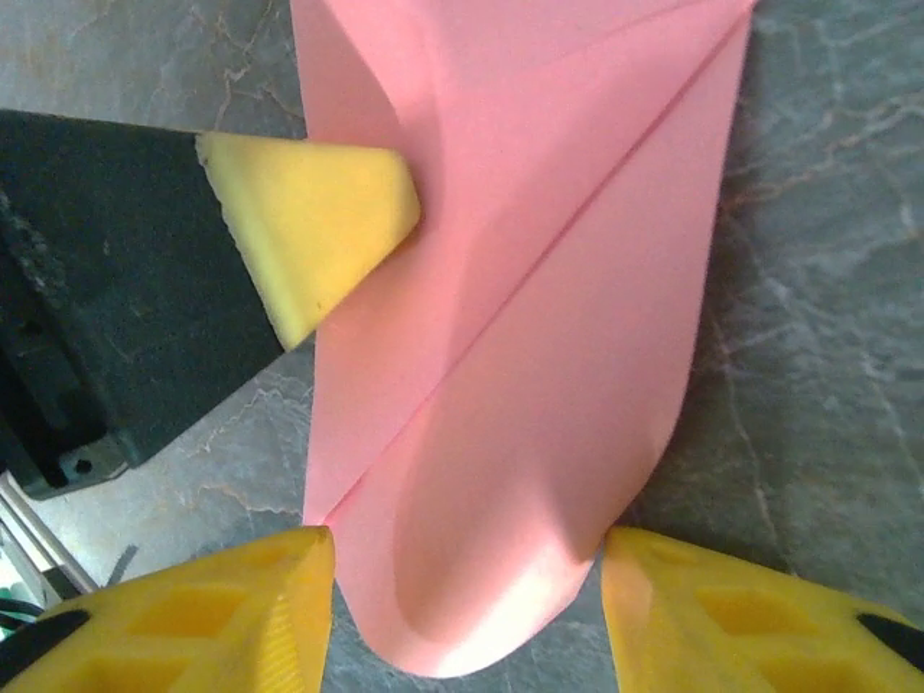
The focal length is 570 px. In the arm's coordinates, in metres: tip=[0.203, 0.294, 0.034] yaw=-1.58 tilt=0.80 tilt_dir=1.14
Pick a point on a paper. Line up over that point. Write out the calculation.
Paper: at (501, 374)
Spot straight below the gripper: (519, 526)
Offset right in the picture: about -0.006 m
Offset up in the picture: about 0.027 m
Picture right, in the arm's axes = (cos(yaw), sin(yaw)) = (cos(-1.58), sin(-1.58)) = (-0.009, -1.000)
Picture up, in the arm's axes = (-sin(yaw), cos(yaw)) = (1.000, -0.009)
Move = offset right * picture right + offset up * picture up = -0.006 * (-0.009, -1.000) + 0.027 * (1.000, -0.009) = (0.027, 0.006) m
Target = tip + move = (0.203, 0.294) + (0.027, 0.006) = (0.230, 0.300) m
Distance to move = sqrt(0.027^2 + 0.006^2) = 0.028 m
Already lined up (within 0.02 m)? 0.028 >= 0.02, so no
